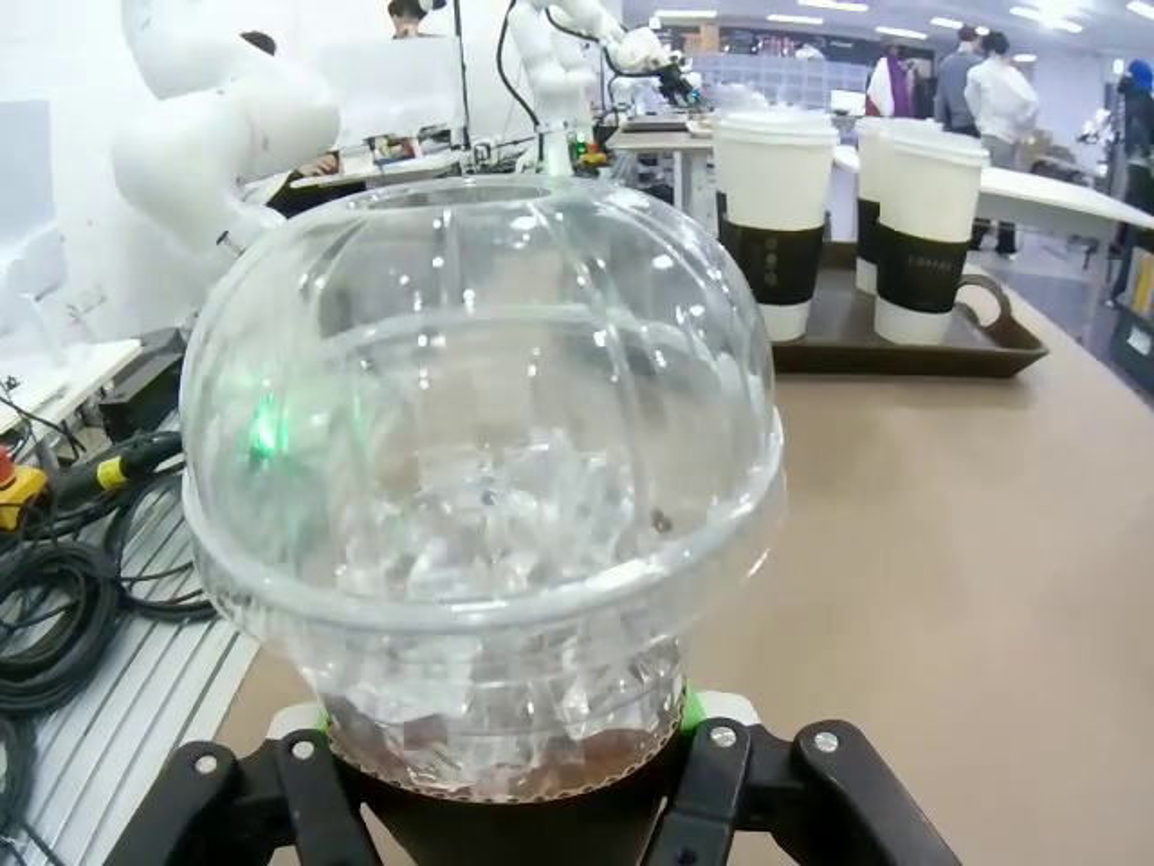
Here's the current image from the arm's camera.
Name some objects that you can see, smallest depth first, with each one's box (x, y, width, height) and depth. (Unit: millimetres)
1. white paper cup: [875, 130, 113, 215], 390 mm
2. white paper cup: [714, 108, 124, 233], 396 mm
3. white paper cup: [855, 117, 86, 177], 486 mm
4. brown serving tray: [774, 242, 274, 137], 494 mm

